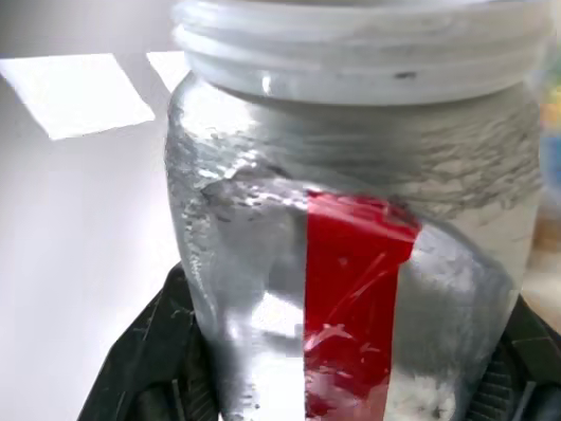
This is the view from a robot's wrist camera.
Input: Would point (260, 104) be more than 10 centimeters from the camera in this shot? Yes or no?
Output: no
Input: Camera distance of point (247, 329) in cm?
Output: 6.0 centimeters
Input: Guess how far point (355, 406) is from the lens. In cm, please.
Output: 6.1 centimeters
Input: How far back from the lens is point (230, 400) in cm?
Output: 6.8 centimeters
Input: Can you tell how far point (517, 408) is from the camera in cm?
Output: 5.9 centimeters
